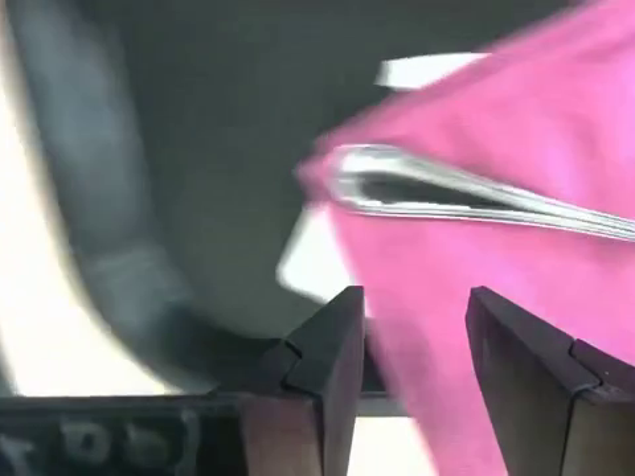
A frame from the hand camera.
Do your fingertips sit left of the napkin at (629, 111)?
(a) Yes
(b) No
(a) Yes
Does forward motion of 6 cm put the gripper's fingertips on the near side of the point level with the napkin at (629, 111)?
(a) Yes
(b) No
(b) No
